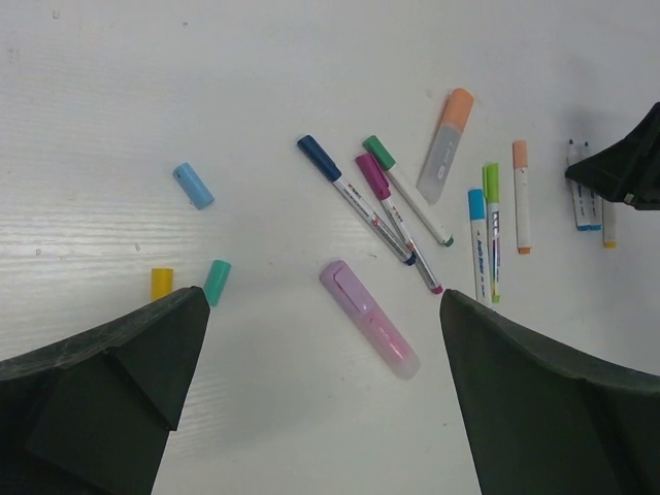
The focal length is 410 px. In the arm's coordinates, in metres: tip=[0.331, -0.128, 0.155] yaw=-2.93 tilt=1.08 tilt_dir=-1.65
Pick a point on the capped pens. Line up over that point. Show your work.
Capped pens: at (361, 203)
Going straight down, the gripper lands at: (227, 294)
Gap right in the image ≈ 0.102 m
Gap up in the image ≈ 0.074 m
Image right, in the arm's axes = (cos(yaw), sin(yaw)) = (cos(-2.93), sin(-2.93)) = (-0.978, -0.210)
Image up, in the arm's axes = (-sin(yaw), cos(yaw)) = (0.210, -0.978)
Move = gap right × image right + gap up × image up = 0.102 × (-0.978, -0.210) + 0.074 × (0.210, -0.978) = (-0.084, -0.094) m
Target = tip + move = (0.331, -0.128) + (-0.084, -0.094) = (0.247, -0.222) m
Distance to move = √((-0.084)² + (-0.094)²) = 0.126 m
Already lined up (within 0.02 m)? 0.126 ≥ 0.02, so no
